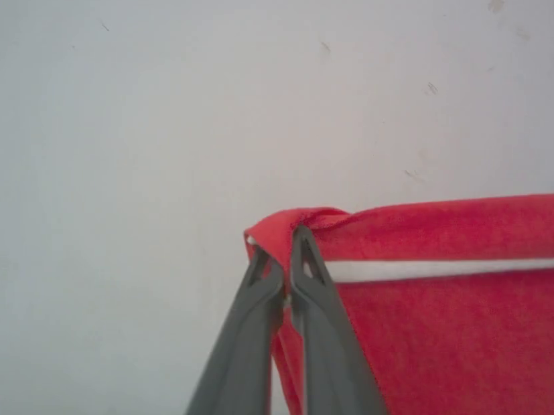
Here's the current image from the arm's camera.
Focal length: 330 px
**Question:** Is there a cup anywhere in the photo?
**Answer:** No, there isn't one.

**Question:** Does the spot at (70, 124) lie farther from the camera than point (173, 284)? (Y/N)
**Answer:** N

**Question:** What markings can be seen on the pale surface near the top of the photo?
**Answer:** A few small, faint marks or scuffs

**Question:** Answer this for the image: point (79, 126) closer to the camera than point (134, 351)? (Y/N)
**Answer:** Y

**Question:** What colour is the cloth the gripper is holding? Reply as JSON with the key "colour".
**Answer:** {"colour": "red"}

